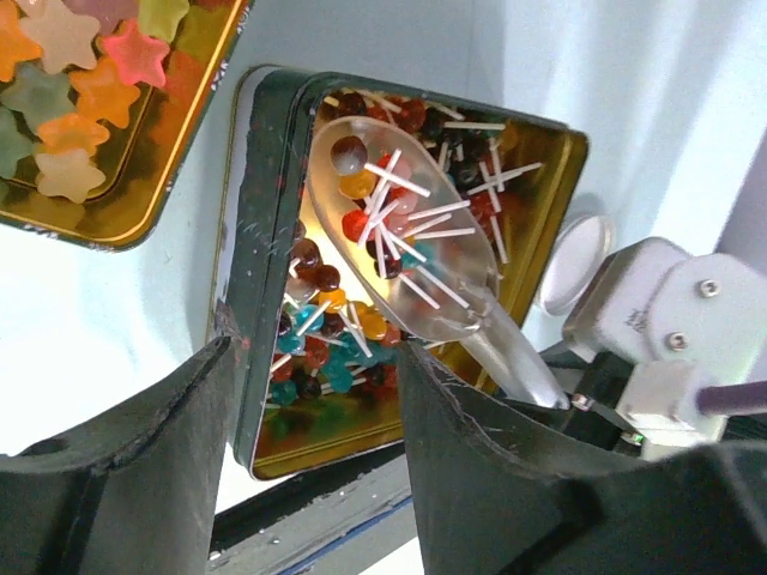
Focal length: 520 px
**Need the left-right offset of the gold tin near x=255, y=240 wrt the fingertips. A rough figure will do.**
It's 2 centimeters left.

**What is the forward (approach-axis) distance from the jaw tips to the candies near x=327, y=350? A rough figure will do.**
The candies near x=327, y=350 is 7 centimeters ahead.

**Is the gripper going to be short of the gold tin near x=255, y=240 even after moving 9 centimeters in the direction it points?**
no

